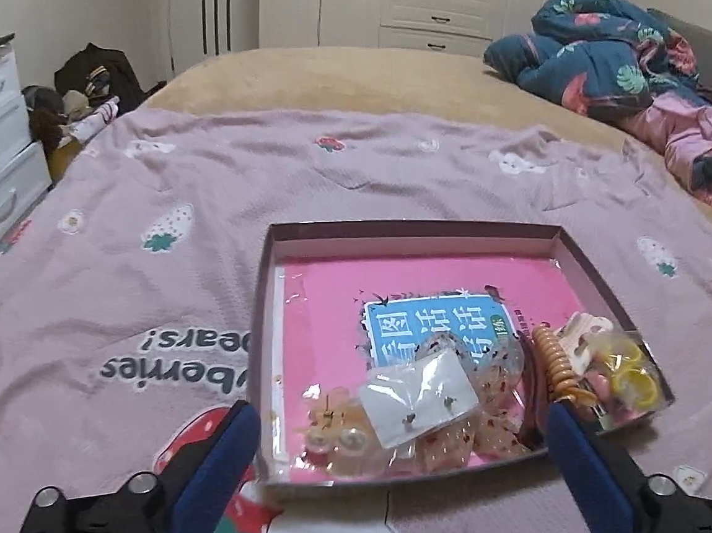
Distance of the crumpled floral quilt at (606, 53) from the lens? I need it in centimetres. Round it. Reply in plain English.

The crumpled floral quilt at (606, 53) has a depth from the camera of 88 centimetres.

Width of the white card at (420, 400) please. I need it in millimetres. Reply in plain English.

To fit around the white card at (420, 400), the fingers should spread 42 millimetres.

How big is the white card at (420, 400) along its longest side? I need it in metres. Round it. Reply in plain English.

Taking its longest dimension, the white card at (420, 400) measures about 0.06 metres.

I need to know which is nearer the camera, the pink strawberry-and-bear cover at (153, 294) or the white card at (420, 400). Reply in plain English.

When the pink strawberry-and-bear cover at (153, 294) and the white card at (420, 400) are compared by distance to the camera, the closer is the white card.

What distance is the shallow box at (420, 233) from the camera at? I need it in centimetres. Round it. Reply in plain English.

In camera coordinates, the shallow box at (420, 233) has a depth of 36 centimetres.

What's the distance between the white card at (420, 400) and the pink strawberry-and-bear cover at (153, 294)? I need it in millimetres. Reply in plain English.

The white card at (420, 400) and the pink strawberry-and-bear cover at (153, 294) are 241 millimetres apart.

